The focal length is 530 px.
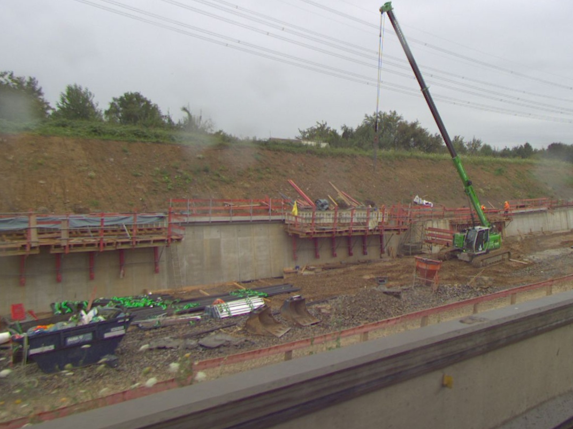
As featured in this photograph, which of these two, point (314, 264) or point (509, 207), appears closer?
point (314, 264)

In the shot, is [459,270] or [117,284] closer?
[117,284]

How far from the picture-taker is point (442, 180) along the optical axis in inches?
2370

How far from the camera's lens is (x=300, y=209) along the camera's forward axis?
4313cm

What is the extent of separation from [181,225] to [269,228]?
6.77m

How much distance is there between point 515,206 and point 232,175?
36893 millimetres

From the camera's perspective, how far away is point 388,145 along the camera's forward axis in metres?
75.7

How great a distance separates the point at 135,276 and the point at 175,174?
1091 cm

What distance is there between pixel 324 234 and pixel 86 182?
16.6m

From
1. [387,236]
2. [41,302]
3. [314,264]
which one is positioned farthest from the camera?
[387,236]

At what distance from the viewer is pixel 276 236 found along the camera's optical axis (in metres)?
38.8

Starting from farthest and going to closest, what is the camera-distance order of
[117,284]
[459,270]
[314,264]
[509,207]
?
[509,207] → [314,264] → [459,270] → [117,284]

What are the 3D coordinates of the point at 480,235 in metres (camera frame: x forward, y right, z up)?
(38.07, 14.15, -1.46)

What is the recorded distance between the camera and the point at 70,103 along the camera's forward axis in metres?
72.9

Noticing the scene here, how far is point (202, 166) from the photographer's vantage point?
144 feet

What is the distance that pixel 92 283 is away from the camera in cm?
3132

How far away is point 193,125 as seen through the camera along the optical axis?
5592cm

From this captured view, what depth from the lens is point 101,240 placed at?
29.4m

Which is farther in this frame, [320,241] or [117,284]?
[320,241]

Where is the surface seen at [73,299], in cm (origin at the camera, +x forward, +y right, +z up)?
(3070, -1186, -456)

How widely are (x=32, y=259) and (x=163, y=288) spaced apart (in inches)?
291

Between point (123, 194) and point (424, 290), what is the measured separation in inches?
824

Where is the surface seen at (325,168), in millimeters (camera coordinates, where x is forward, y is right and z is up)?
(51770, 3878, 4328)
